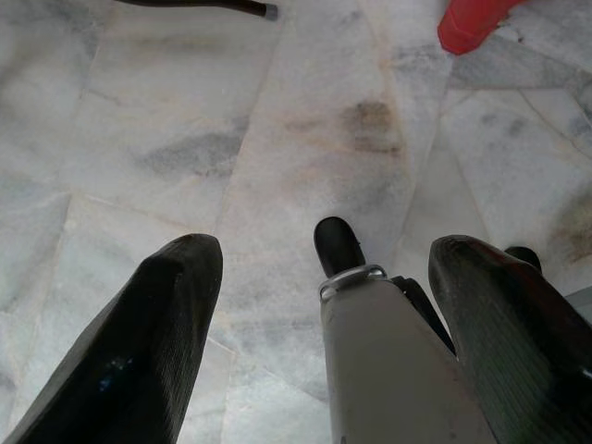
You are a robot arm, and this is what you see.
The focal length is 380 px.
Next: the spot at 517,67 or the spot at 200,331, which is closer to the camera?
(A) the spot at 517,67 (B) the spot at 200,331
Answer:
B
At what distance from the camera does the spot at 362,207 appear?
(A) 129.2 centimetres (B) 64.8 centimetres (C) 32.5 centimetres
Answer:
B
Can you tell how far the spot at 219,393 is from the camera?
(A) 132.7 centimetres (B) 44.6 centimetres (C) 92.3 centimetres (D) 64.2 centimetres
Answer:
D
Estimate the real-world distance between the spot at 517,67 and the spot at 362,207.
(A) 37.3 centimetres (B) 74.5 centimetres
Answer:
A
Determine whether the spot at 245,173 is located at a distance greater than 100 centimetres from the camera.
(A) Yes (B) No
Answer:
B
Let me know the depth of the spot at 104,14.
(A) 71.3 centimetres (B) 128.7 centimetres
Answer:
A
